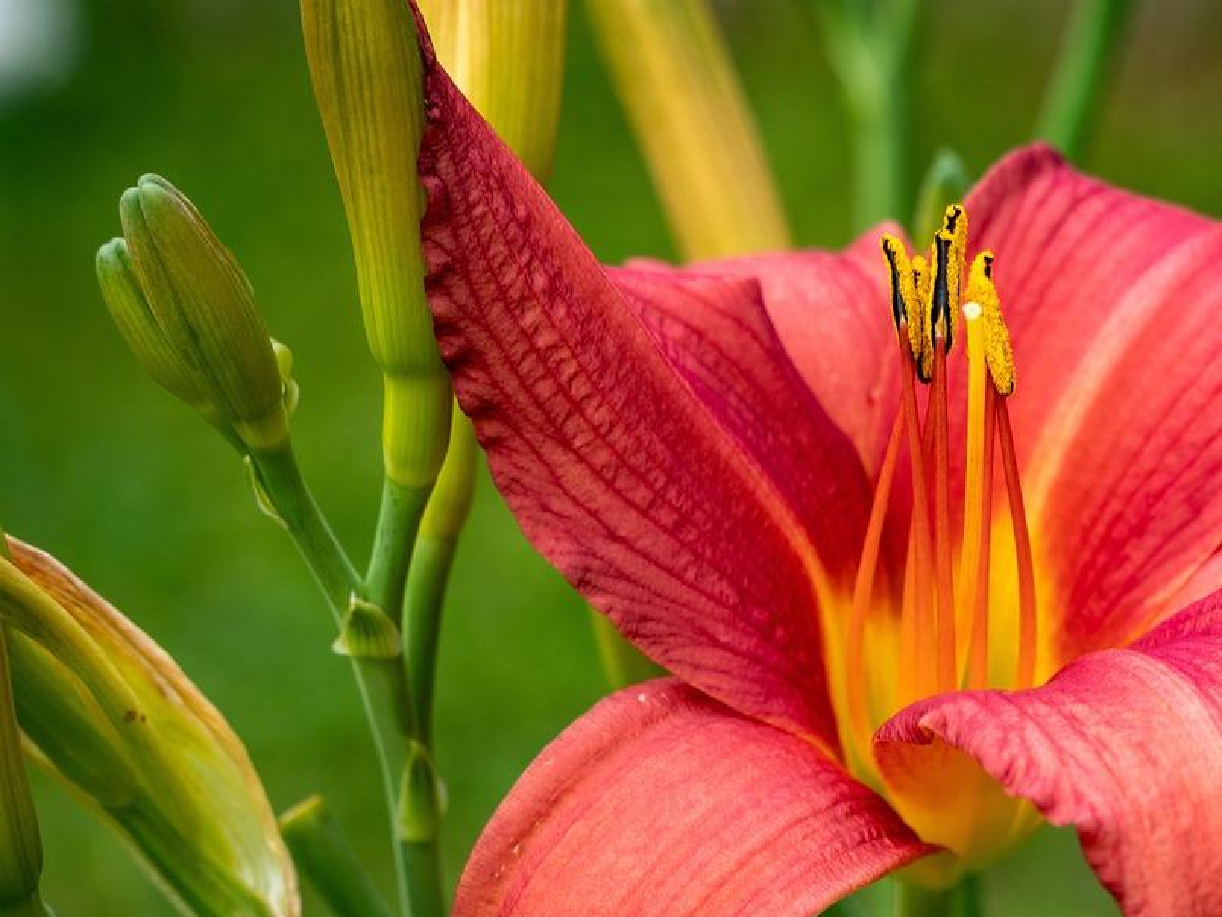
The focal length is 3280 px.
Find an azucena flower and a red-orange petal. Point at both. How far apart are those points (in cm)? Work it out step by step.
Azucena flower: at (951, 589), depth ≈ 36.1 cm
Red-orange petal: at (642, 436), depth ≈ 33.2 cm
Difference across the image ≈ 3.5 cm
Depth difference = 36.1 − 33.2 = 2.9 cm
Total distance = √(difference across the image² + depth difference²) = √(3.5² + 2.9²) = 4.5 cm
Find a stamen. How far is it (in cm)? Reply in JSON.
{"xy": [867, 570], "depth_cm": 35.9}
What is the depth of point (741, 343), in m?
0.36
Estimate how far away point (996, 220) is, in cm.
37.6
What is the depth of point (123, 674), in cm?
33.5
